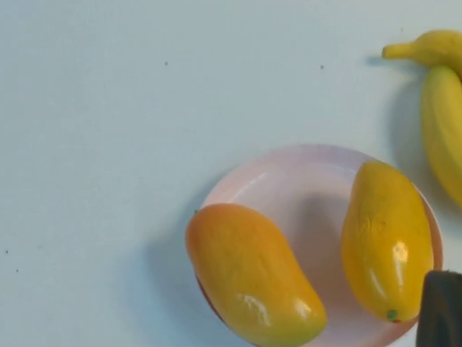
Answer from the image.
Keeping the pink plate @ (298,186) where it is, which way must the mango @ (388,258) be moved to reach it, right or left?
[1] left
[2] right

1

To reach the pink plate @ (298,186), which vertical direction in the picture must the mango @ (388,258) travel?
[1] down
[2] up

2

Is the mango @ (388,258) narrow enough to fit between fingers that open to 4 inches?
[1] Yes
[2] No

1

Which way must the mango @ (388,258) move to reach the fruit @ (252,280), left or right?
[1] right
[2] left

2

